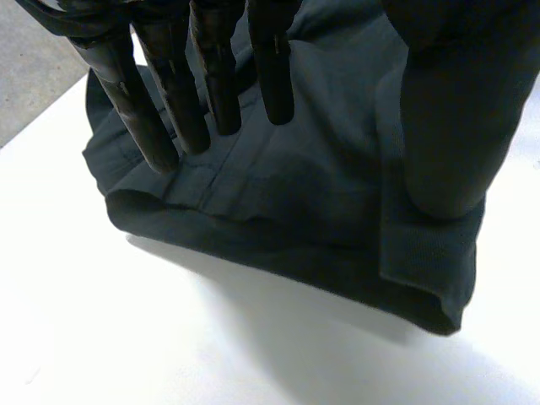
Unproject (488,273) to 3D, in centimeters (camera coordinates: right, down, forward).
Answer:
(19.4, 6.1, 29.3)

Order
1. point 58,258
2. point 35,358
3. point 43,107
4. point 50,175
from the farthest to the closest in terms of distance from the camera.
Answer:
point 43,107, point 50,175, point 58,258, point 35,358

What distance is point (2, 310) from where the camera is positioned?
15.47 inches

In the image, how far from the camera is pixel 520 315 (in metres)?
0.271

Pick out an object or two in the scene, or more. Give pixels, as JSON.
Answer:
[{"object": "cloth", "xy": [295, 212]}]

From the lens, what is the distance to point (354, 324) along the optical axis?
0.982 ft

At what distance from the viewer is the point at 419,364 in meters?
0.271

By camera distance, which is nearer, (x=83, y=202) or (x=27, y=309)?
(x=27, y=309)

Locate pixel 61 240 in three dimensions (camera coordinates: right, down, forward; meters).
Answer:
(-0.278, 0.046, 0.436)

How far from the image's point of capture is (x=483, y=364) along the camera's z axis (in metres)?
0.261

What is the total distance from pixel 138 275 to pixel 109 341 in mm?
73

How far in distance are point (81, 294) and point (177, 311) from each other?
5.09 inches

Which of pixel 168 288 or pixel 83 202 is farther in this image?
pixel 83 202

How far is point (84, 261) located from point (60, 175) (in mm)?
184

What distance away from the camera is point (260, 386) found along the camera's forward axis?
0.290 meters

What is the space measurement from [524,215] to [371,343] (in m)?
0.189

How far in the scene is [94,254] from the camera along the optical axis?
41.1cm

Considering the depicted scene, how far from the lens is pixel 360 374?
0.910 ft
